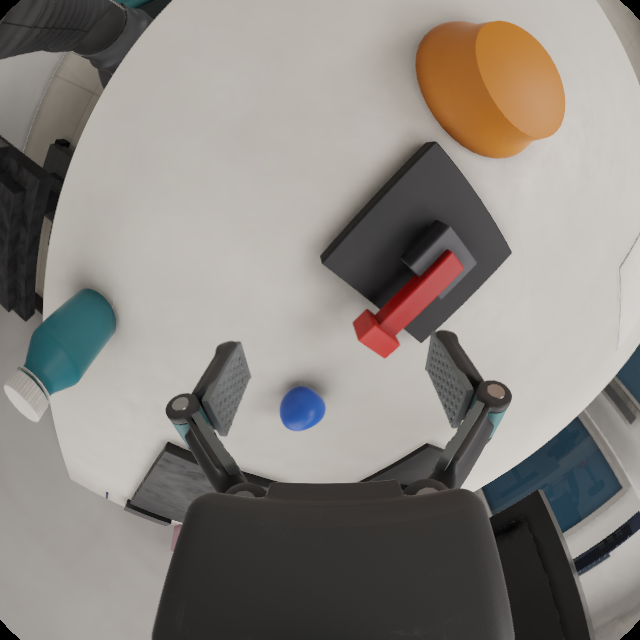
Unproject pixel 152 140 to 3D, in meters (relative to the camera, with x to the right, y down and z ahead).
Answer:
(-0.144, -0.154, 0.158)

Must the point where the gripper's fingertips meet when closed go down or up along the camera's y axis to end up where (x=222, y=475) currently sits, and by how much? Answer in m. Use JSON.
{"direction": "down", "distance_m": 0.031}

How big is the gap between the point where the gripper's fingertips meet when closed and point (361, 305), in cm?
13.7

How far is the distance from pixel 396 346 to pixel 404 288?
50mm

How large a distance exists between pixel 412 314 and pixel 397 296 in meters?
0.020

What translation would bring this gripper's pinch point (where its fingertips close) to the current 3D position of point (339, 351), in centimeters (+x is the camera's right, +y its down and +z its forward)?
(1.3, 1.7, 15.9)

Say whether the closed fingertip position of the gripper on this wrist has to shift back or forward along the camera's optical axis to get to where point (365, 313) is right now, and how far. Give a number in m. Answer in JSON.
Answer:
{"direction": "forward", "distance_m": 0.090}

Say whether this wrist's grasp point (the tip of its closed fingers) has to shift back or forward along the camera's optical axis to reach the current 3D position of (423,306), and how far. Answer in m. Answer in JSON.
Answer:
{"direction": "forward", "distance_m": 0.072}

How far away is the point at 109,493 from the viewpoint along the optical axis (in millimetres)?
606

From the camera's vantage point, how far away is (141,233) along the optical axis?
0.661ft

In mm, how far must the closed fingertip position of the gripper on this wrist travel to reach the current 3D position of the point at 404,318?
101

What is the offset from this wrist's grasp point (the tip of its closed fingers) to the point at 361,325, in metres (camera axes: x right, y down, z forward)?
(0.026, -0.014, 0.085)

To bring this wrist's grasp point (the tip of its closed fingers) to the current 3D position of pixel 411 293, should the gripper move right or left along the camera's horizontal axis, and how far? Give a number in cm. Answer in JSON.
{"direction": "right", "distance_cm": 6.4}

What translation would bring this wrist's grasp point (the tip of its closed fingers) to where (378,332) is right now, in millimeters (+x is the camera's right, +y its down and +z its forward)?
(39, -8, 75)

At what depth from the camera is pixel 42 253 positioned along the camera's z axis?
0.835m

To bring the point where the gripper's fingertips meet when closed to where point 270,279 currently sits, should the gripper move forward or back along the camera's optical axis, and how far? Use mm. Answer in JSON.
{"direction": "forward", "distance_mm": 106}

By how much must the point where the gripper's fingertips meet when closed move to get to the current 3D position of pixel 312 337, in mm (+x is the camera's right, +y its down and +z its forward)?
(-16, 0, 145)

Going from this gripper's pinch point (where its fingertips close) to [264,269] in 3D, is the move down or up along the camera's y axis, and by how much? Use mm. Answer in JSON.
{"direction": "up", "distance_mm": 64}

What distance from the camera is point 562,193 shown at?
19.9cm

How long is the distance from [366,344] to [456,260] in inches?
3.98
